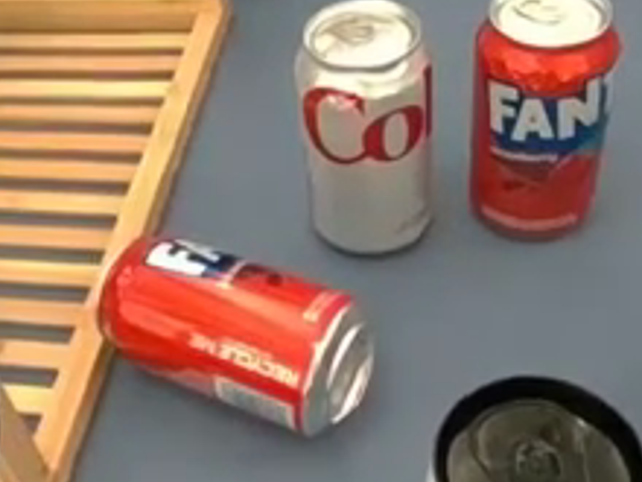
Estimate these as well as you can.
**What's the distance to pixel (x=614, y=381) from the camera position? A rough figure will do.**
17 in

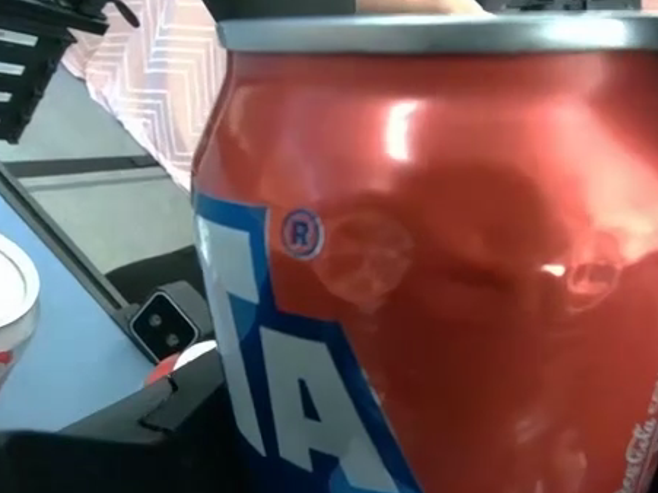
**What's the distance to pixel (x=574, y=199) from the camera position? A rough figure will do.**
2 in

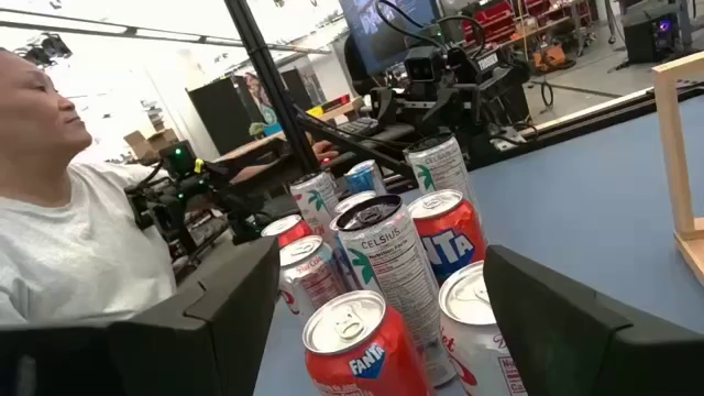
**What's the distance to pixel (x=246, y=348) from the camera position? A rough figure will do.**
3 in

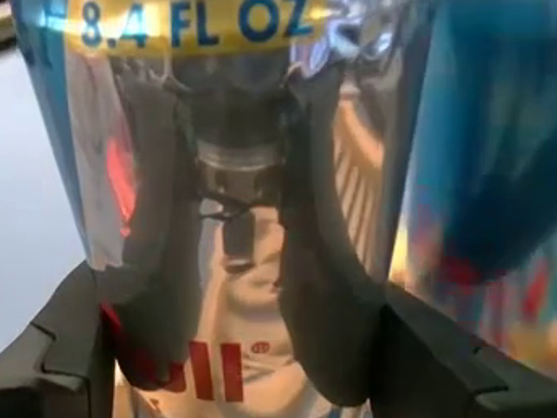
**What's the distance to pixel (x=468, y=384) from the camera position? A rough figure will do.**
3 in

